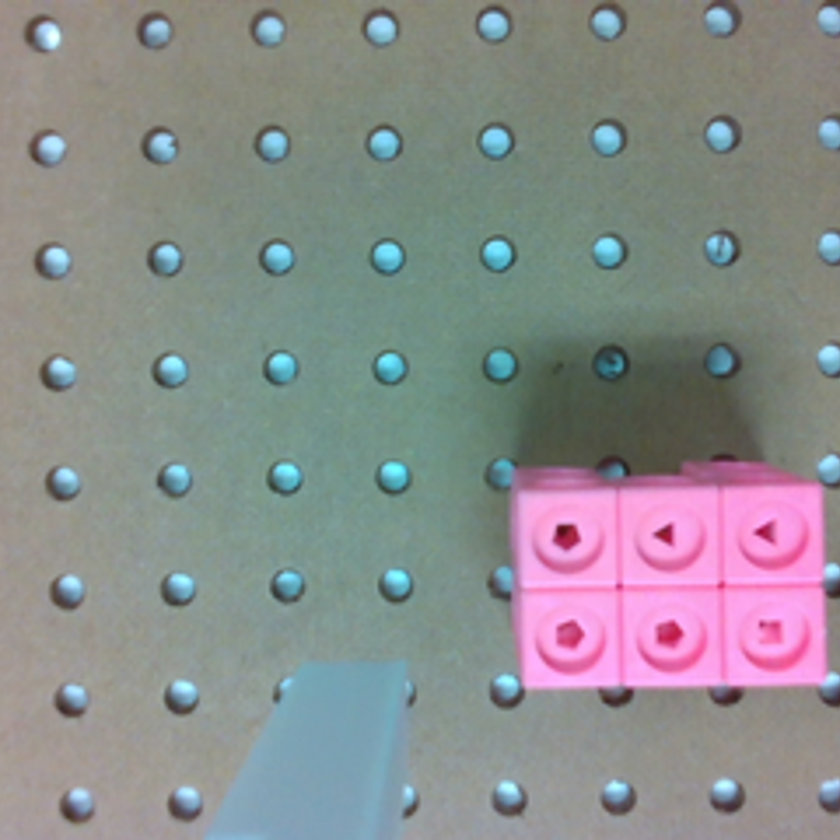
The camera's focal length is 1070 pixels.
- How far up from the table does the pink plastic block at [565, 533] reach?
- It stands 0.040 meters high.
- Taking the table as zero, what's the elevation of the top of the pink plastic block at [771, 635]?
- Its top is 0.040 meters up.
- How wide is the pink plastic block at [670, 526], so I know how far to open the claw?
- 0.019 meters, roughly.
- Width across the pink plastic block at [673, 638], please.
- Close to 0.019 meters.
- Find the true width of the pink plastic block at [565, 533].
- About 0.020 meters across.
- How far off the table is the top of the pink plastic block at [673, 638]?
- It reaches 0.041 meters.
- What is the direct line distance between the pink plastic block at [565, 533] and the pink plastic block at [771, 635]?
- approx 0.045 meters
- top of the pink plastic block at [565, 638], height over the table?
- Its top is 0.041 meters up.
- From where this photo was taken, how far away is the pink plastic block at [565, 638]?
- Roughly 0.216 meters.
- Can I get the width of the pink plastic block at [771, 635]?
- Looks like 0.019 meters.
